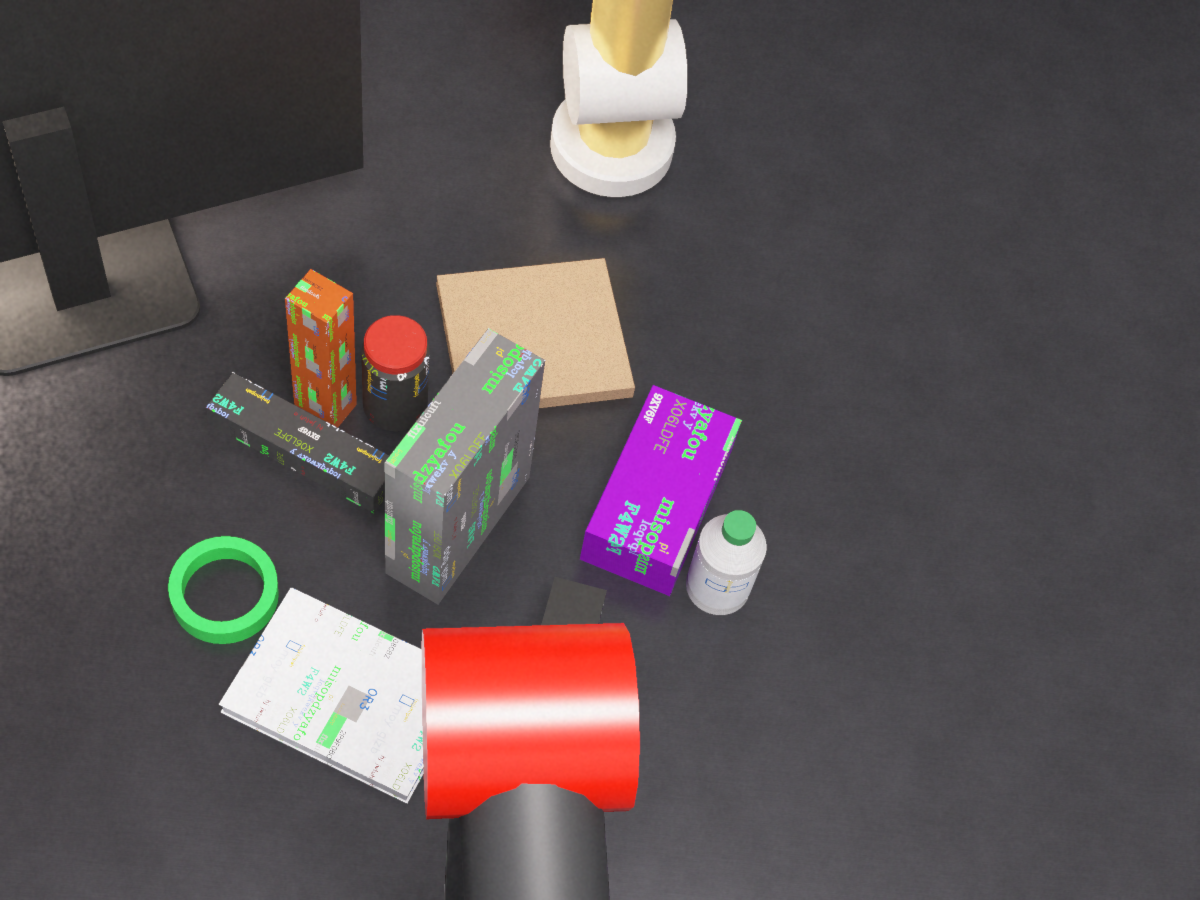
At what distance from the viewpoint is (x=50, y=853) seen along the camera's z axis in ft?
5.28

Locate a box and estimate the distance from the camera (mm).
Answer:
[300,441], 1791 mm

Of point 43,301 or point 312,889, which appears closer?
point 312,889

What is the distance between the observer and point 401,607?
69.09 inches

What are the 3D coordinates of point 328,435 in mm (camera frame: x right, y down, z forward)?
(-264, -14, 1798)

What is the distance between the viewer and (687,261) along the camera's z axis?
198.3 cm

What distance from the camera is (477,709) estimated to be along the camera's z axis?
1.02 metres

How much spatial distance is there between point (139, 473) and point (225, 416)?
0.329 ft

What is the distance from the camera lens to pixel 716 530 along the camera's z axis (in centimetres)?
170.5

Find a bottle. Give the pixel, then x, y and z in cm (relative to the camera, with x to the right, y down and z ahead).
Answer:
(726, 563), at (11.6, 10.4, 170.0)

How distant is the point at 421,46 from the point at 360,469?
0.57 meters

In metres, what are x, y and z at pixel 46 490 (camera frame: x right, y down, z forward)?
(-0.532, 0.039, 1.778)

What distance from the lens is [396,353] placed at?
1747 millimetres

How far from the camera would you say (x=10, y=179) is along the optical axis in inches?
67.37

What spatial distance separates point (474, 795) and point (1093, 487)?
1051mm

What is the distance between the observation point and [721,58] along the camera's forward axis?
2.13 metres

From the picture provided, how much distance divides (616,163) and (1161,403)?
633 millimetres

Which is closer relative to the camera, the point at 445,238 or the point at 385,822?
the point at 385,822

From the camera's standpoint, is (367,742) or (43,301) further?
(43,301)
